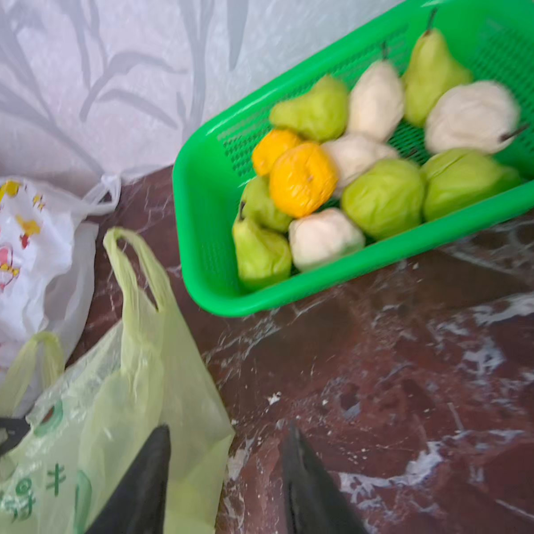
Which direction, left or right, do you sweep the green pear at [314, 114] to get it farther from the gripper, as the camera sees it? Right.
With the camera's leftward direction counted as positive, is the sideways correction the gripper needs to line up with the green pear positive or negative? Negative.
